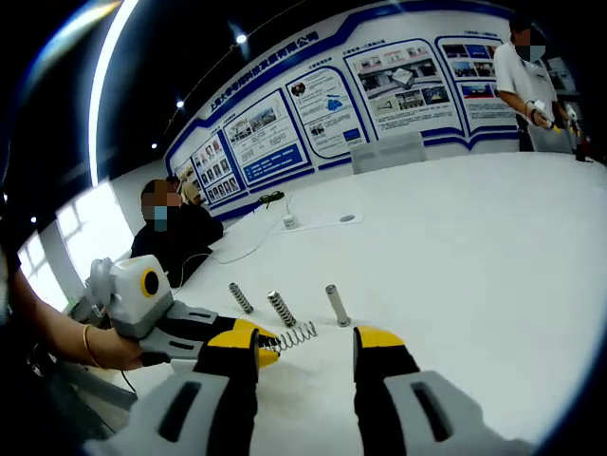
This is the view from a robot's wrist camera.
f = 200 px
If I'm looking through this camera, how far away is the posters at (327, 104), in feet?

6.0 ft

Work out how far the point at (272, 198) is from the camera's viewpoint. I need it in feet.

3.8 ft

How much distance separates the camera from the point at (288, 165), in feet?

8.1 ft

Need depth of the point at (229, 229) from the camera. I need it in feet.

3.1 ft

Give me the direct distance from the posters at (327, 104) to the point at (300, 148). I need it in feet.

2.1 ft

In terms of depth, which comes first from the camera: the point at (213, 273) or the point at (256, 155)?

the point at (213, 273)

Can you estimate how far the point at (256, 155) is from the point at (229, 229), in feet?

6.6 ft

